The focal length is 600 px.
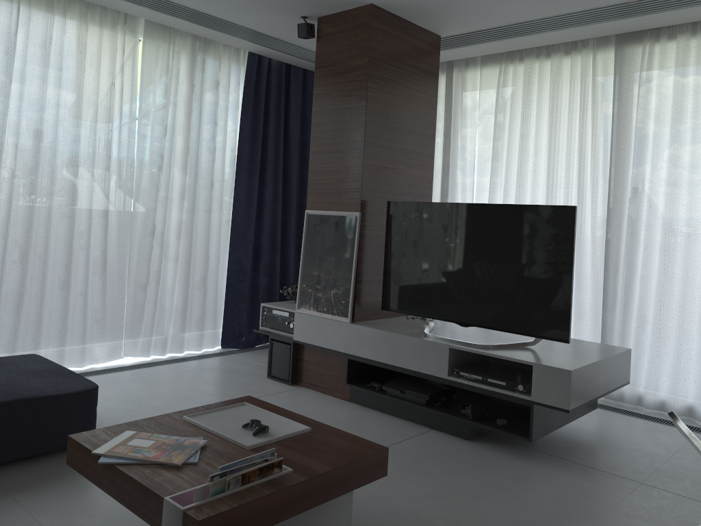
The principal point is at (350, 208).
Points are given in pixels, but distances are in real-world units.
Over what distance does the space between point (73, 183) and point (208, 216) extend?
112 centimetres

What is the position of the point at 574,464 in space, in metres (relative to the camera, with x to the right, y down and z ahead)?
(1.12, 1.27, 3.02)

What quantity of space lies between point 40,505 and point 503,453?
2.13 metres

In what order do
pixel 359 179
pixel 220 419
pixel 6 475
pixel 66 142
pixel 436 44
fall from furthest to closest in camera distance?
1. pixel 436 44
2. pixel 66 142
3. pixel 359 179
4. pixel 6 475
5. pixel 220 419

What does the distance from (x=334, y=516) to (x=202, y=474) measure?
0.51m

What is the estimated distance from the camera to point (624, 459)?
3.12m

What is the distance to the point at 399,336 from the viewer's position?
3530 millimetres

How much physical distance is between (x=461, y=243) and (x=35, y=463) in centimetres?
239

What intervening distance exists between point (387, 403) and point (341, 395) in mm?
377

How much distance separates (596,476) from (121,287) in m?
3.34

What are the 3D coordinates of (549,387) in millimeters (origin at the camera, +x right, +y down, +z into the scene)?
(959, 859, 2916)

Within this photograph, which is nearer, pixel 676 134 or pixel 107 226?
pixel 676 134

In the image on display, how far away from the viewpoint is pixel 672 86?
4066mm

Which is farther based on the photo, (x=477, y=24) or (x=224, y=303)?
(x=224, y=303)

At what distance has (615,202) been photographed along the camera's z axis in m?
4.23

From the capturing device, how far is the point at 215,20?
4395mm

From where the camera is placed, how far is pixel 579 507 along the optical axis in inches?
99.9

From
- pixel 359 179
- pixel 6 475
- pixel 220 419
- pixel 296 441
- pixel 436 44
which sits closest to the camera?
pixel 296 441

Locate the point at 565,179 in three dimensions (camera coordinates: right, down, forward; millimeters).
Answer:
(1605, -218, 4507)

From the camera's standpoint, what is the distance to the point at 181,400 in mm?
3679

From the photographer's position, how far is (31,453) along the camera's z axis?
265cm

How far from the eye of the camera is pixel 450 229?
3579 mm

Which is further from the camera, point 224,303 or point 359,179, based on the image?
point 224,303
